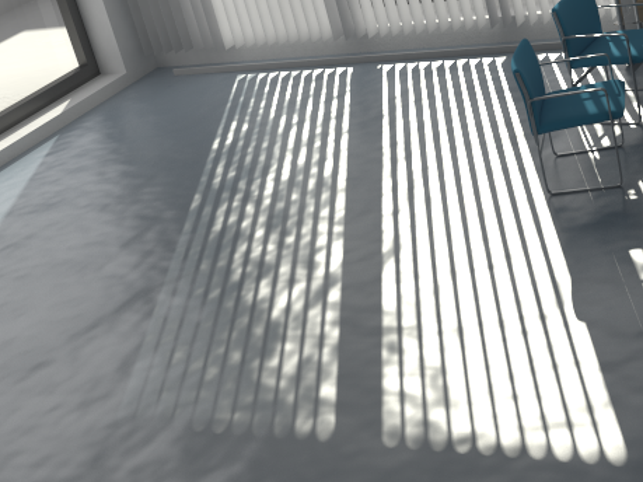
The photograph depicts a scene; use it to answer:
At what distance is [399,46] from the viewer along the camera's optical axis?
9.28 meters

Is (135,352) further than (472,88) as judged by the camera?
No

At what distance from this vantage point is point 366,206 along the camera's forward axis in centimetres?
683

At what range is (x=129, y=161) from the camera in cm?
851

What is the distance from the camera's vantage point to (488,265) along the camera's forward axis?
5.84 meters

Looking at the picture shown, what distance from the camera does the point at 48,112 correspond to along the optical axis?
9696mm

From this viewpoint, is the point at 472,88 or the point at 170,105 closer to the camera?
the point at 472,88

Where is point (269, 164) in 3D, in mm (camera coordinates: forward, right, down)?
(7791, -318, -476)

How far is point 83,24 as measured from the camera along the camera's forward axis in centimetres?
1017

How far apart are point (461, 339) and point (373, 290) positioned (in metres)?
0.73

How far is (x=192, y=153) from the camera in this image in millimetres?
8343

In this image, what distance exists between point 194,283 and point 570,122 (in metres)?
2.09

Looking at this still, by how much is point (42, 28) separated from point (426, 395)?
5.97 metres

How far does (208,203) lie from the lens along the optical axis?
24.5 ft

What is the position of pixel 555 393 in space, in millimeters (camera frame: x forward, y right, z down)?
(4772, 900, 586)

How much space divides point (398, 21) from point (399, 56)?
0.95 ft

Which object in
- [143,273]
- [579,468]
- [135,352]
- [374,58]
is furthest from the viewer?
[374,58]

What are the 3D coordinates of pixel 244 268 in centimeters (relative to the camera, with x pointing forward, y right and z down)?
(653, -39, 14)

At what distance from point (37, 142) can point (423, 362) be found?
502 centimetres

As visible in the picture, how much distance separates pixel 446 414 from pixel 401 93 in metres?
3.91

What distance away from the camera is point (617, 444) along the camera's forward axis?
14.4 feet

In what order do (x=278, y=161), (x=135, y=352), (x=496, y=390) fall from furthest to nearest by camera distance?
(x=278, y=161) > (x=135, y=352) > (x=496, y=390)

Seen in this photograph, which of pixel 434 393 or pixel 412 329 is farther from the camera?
pixel 412 329
